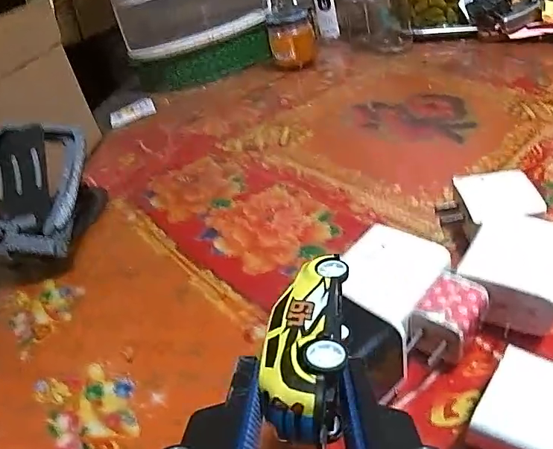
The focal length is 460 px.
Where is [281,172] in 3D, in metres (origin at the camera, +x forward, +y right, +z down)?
(0.418, 0.004, -0.048)

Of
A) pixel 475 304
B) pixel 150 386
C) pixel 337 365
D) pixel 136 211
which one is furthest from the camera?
pixel 136 211

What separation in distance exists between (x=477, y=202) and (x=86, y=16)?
3.930ft

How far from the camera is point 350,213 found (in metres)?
0.347

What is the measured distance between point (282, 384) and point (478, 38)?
0.691m

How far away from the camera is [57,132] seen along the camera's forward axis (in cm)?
39.7

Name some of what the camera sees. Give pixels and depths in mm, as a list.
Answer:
- white flat charger [526,417]: 154 mm
- small pink dotted charger [452,309]: 205 mm
- larger white charger block [519,272]: 208 mm
- table [30,380]: 280 mm
- white rectangular charger [392,275]: 230 mm
- dark grey framed stand [30,190]: 382 mm

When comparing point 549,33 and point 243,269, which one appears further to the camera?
point 549,33

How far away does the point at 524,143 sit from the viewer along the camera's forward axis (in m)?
0.373

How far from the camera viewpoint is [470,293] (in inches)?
8.27

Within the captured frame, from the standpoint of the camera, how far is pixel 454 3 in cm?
63.0

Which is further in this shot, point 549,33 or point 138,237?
point 549,33

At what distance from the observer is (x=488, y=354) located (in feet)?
0.721

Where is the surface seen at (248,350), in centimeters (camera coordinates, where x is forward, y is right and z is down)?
(26.3, -1.7, 7.4)

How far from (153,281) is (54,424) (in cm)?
13.1

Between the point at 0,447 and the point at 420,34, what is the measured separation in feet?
2.410

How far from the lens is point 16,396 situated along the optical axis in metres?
0.270

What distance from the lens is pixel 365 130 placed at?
450 millimetres
